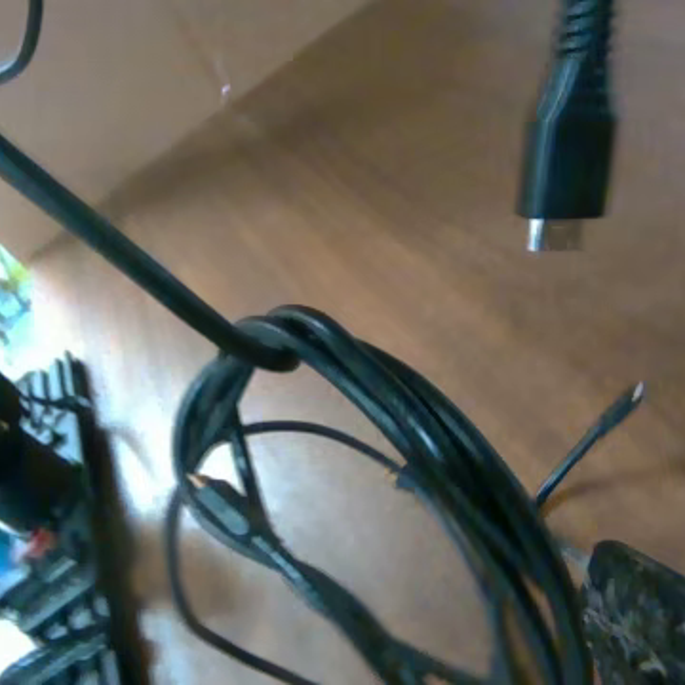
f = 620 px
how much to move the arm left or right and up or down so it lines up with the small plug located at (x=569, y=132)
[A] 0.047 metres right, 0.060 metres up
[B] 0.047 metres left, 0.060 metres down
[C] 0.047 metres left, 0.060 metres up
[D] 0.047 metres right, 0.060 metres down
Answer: [A]
